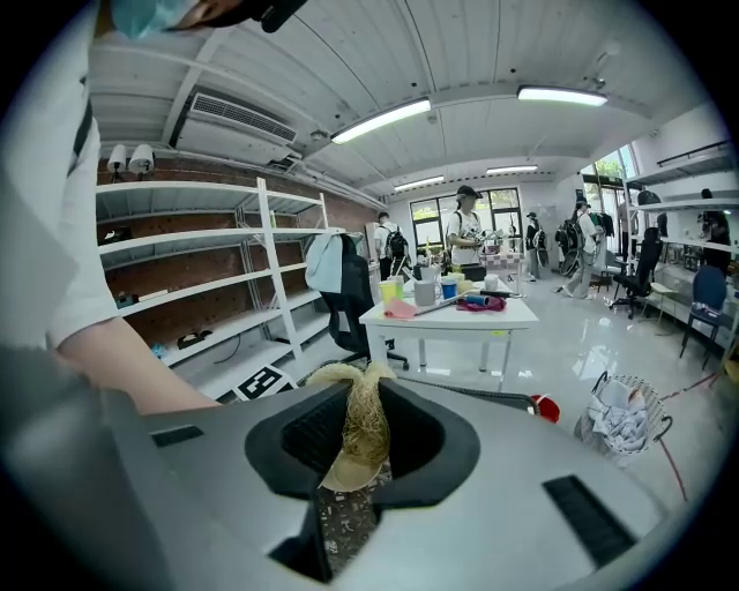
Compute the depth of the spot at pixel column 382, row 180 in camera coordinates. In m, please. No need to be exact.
roughly 3.7 metres
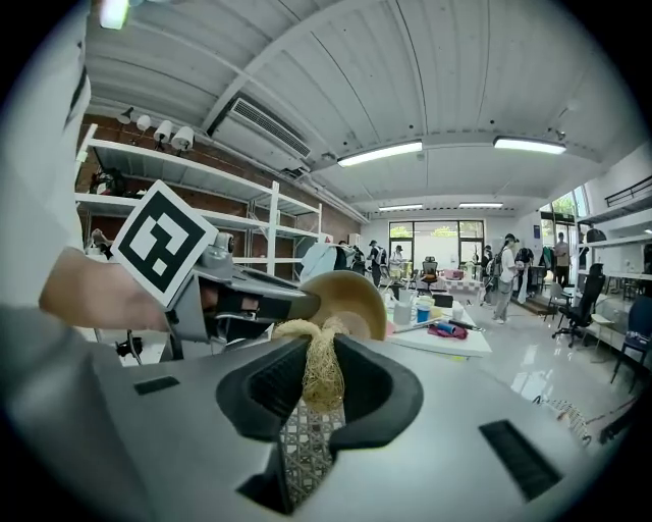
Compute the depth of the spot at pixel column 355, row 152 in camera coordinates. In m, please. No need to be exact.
roughly 2.3 metres
